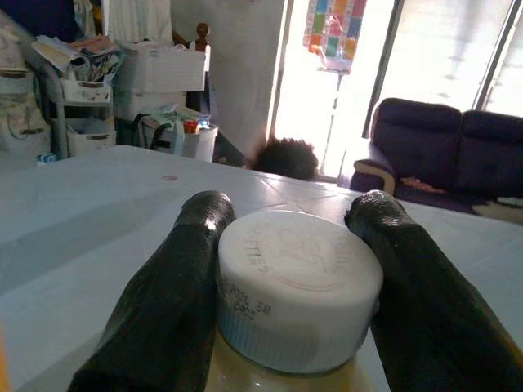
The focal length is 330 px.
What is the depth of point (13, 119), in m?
1.251
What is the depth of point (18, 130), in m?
1.263
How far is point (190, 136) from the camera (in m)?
1.448
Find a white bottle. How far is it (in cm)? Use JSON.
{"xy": [300, 279], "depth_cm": 6.4}
